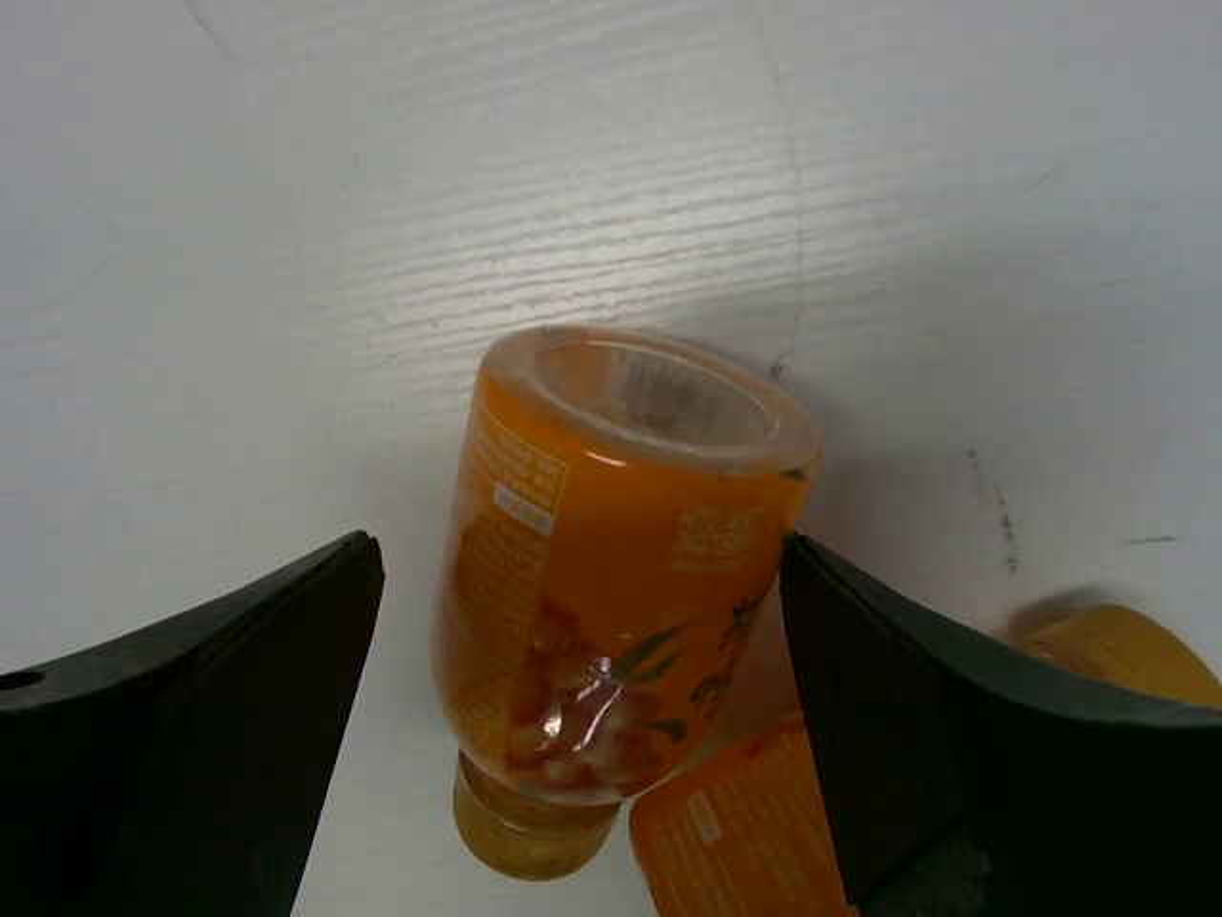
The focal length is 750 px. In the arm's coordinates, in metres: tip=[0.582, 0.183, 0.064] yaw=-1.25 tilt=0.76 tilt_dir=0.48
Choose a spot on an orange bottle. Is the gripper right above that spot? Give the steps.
Orange bottle: at (634, 476)
Going straight down, the gripper lands at: (579, 552)
Offset right in the picture ≈ 0.015 m
Offset up in the picture ≈ 0.022 m
Picture right, in the arm's axes = (cos(yaw), sin(yaw)) = (cos(-1.25), sin(-1.25)) = (0.315, -0.949)
Picture up, in the arm's axes = (-sin(yaw), cos(yaw)) = (0.949, 0.315)
Move = offset right × picture right + offset up × picture up = 0.015 × (0.315, -0.949) + 0.022 × (0.949, 0.315) = (0.026, -0.007) m
Goal = tip + move = (0.582, 0.183) + (0.026, -0.007) = (0.608, 0.176) m
Distance to move = √(0.026² + (-0.007)²) = 0.027 m
Lined up (within 0.02 m)? 0.027 ≥ 0.02, so no
